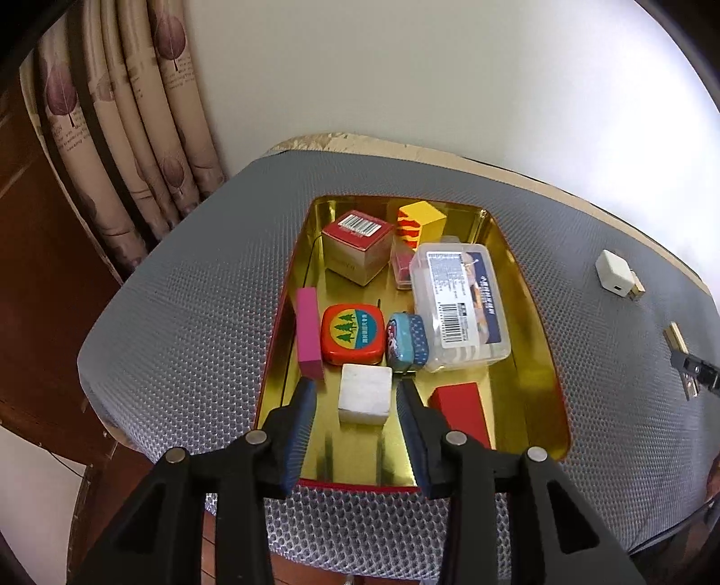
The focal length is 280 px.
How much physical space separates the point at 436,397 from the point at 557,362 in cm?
13.0

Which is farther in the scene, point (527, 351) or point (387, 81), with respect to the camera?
point (387, 81)

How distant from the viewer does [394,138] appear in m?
0.464

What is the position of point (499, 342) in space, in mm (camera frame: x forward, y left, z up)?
(170, -98, -23)

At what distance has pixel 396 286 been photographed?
0.774 ft

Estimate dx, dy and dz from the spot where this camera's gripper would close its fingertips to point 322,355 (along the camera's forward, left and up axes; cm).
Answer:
(5.8, 2.2, 0.3)

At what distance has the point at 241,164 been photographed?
2.025 feet

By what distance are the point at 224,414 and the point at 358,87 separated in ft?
1.799

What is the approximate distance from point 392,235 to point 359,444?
169 millimetres

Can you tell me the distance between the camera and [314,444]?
6.64 inches

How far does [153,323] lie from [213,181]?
557mm

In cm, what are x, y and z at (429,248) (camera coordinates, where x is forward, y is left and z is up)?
(19.7, -5.5, 4.6)

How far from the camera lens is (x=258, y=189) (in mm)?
366

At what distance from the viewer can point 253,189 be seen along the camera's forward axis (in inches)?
14.51

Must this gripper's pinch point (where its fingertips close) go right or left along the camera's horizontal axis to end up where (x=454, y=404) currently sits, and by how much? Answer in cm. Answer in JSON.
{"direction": "right", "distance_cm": 6.4}

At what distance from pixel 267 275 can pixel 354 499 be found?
0.208 m

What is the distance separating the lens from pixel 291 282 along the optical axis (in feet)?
0.634

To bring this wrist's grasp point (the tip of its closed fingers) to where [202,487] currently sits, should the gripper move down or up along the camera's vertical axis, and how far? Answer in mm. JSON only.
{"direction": "down", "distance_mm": 19}

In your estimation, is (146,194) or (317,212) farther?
(146,194)

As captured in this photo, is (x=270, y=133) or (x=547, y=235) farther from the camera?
(x=270, y=133)

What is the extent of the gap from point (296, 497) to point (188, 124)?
2.451 feet

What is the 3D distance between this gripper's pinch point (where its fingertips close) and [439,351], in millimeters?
66

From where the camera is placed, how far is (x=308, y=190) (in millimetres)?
354

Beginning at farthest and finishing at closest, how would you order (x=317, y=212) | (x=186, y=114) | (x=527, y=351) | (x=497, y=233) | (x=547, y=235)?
(x=186, y=114) → (x=547, y=235) → (x=317, y=212) → (x=497, y=233) → (x=527, y=351)

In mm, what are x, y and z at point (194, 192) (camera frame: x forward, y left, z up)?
(586, 421, 305)

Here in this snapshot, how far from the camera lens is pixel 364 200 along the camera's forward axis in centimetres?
24.3

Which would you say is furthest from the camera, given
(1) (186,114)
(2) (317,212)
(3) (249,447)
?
(1) (186,114)
